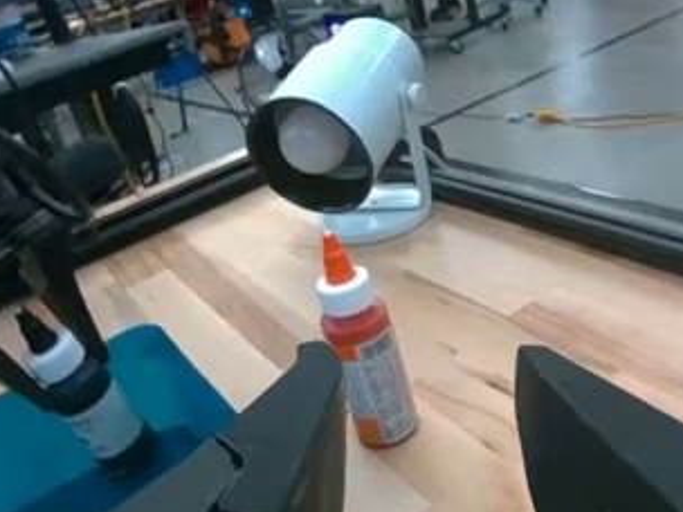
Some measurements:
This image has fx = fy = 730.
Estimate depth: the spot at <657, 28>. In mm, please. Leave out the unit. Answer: 3959
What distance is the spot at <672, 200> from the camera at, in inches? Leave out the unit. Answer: 92.0
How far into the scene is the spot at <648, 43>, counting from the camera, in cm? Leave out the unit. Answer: 379.5
